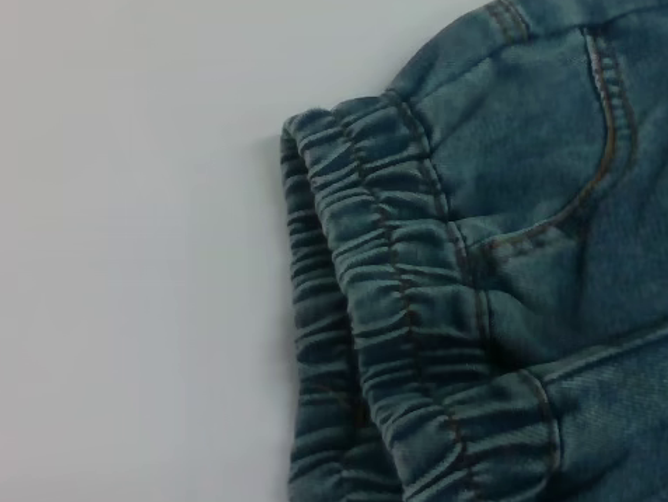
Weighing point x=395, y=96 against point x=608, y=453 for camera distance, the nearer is point x=608, y=453.
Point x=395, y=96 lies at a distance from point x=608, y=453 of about 14.4 cm.
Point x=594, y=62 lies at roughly 32.0 cm from the camera.
